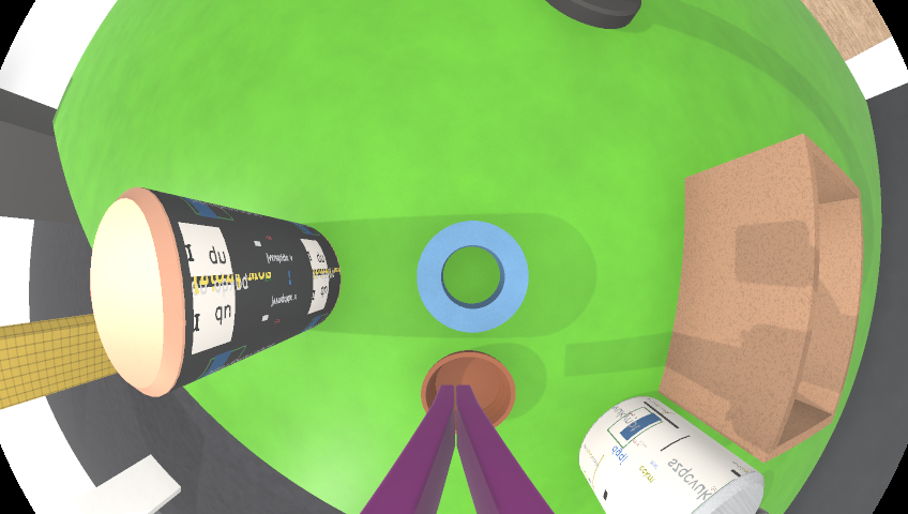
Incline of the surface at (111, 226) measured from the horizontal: 0 degrees
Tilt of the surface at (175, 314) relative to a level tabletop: 45 degrees
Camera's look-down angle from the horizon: 89 degrees
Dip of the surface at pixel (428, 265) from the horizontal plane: 0 degrees
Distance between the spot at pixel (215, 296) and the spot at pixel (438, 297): 10 centimetres
